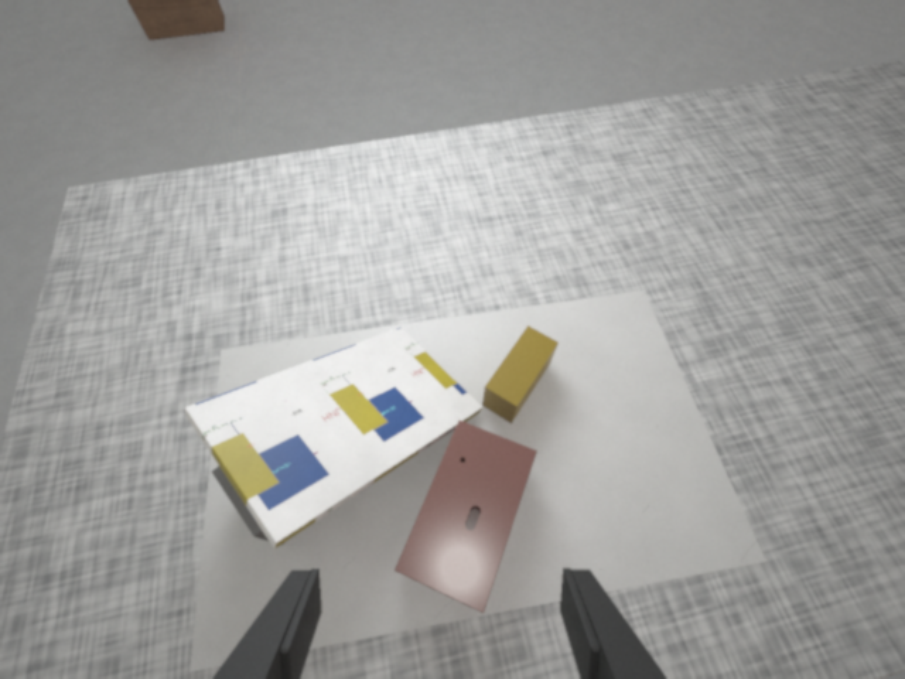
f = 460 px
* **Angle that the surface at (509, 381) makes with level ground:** 0 degrees
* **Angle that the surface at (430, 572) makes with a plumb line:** 90 degrees
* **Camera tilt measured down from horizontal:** 61 degrees
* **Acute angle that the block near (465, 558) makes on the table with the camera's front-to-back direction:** 23 degrees
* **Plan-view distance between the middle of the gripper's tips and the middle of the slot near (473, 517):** 2.1 inches
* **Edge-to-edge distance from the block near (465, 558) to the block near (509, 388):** 1.3 inches
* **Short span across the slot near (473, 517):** 0.3 inches
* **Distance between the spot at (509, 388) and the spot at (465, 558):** 5.7 inches
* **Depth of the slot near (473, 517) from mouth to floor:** 0.6 inches
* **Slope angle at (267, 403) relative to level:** 28 degrees
